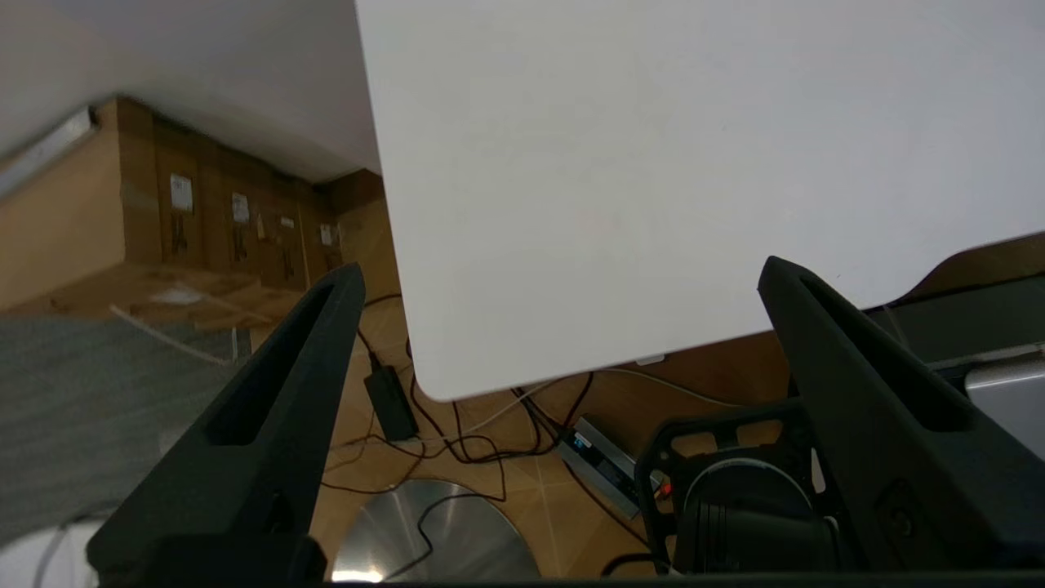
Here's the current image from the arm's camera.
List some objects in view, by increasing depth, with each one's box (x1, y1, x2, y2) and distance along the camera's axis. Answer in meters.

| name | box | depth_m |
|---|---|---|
| cardboard box | [0, 99, 162, 314] | 0.933 |
| cardboard box | [153, 119, 205, 268] | 1.032 |
| cardboard box | [194, 135, 233, 274] | 1.108 |
| grey power strip | [557, 415, 661, 519] | 1.113 |
| cardboard box | [218, 148, 273, 277] | 1.208 |
| round metal base | [332, 479, 540, 582] | 1.236 |
| cardboard box | [256, 177, 307, 292] | 1.285 |
| black power adapter | [364, 352, 418, 442] | 1.340 |
| cardboard box | [298, 188, 343, 286] | 1.436 |

